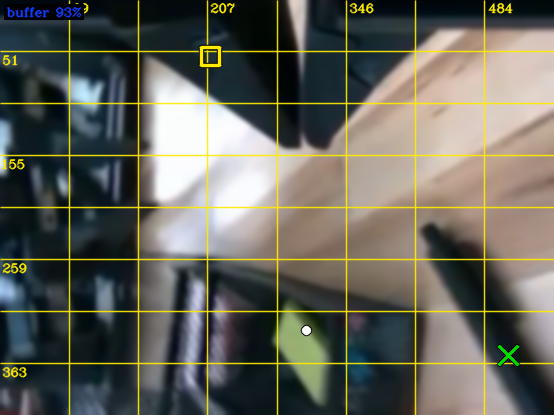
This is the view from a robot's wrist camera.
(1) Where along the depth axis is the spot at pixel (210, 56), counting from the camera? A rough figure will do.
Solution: 7 cm
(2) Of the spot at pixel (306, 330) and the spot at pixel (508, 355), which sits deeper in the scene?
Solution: The spot at pixel (306, 330)
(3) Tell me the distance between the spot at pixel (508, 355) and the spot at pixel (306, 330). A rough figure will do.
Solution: 9 cm
